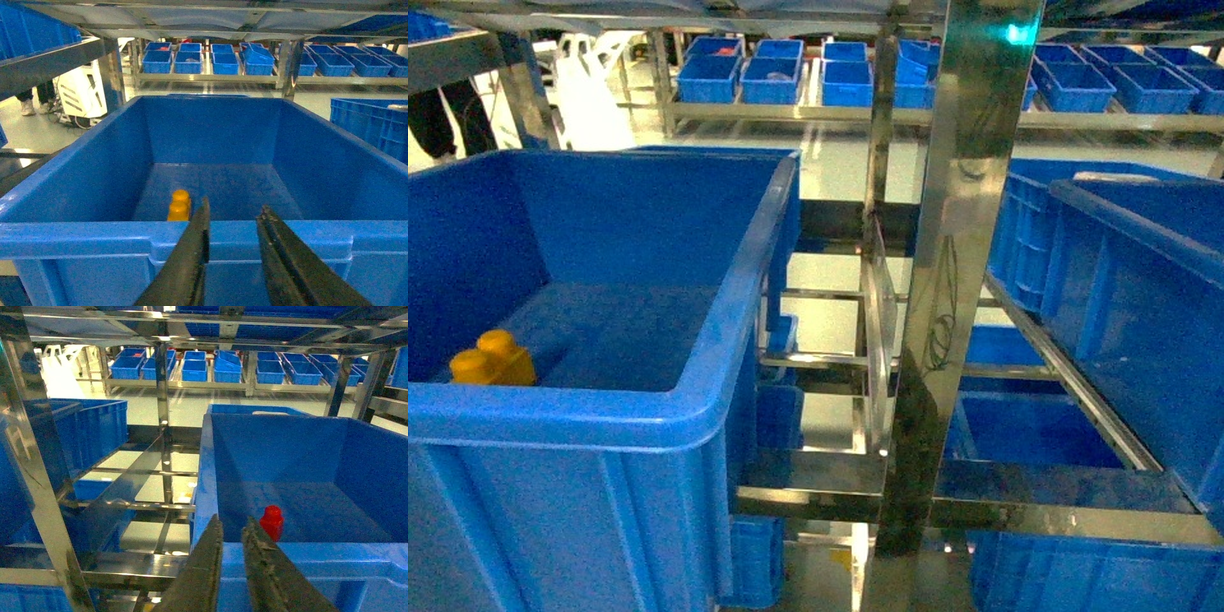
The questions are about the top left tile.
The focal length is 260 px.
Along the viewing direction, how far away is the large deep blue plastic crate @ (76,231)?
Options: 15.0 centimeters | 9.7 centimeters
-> 15.0 centimeters
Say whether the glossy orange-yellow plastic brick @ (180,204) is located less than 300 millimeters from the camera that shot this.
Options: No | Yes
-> No
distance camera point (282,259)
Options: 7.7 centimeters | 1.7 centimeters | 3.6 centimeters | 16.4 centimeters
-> 7.7 centimeters
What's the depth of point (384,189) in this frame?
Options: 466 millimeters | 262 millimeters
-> 262 millimeters
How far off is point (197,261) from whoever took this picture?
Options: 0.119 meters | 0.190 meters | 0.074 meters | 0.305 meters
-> 0.074 meters
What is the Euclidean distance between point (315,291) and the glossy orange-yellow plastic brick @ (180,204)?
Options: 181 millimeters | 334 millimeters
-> 334 millimeters
